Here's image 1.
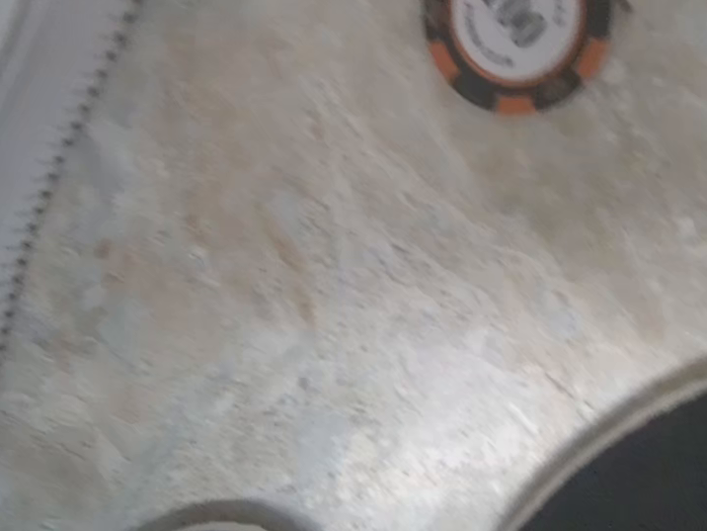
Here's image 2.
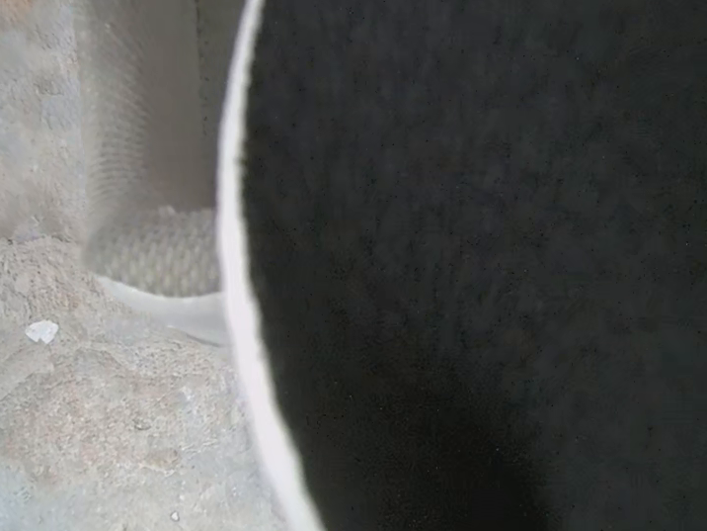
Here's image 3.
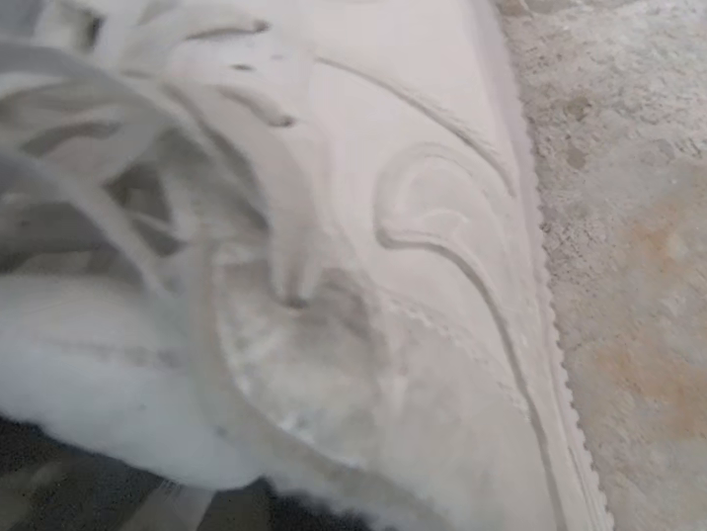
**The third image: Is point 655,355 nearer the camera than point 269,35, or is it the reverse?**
point 269,35

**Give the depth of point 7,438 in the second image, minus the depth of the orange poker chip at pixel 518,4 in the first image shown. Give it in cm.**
10.2 centimeters

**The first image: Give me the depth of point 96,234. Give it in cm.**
18.8 centimeters

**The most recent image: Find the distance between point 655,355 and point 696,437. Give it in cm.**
2.0 centimeters

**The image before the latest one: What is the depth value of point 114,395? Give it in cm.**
23.1 centimeters

